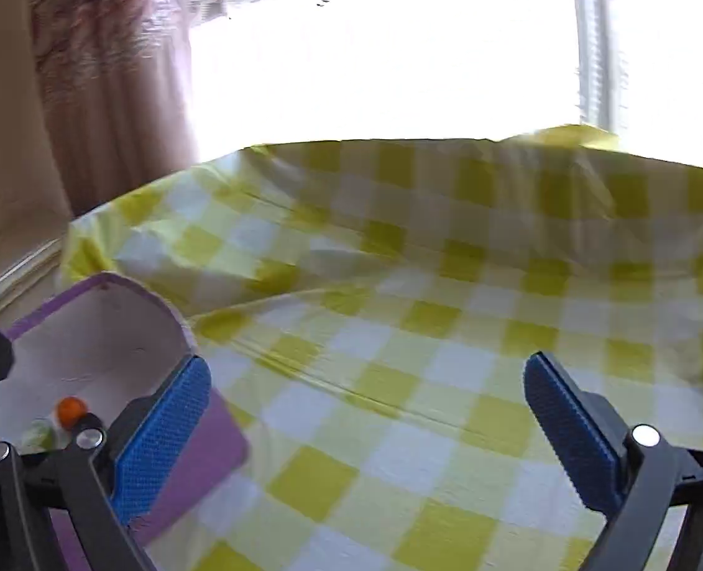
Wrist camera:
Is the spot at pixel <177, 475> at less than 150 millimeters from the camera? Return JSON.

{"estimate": false}

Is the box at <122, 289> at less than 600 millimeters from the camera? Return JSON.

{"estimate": true}

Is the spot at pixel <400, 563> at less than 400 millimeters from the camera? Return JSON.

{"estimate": true}

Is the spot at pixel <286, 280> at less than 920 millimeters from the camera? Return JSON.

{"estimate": true}

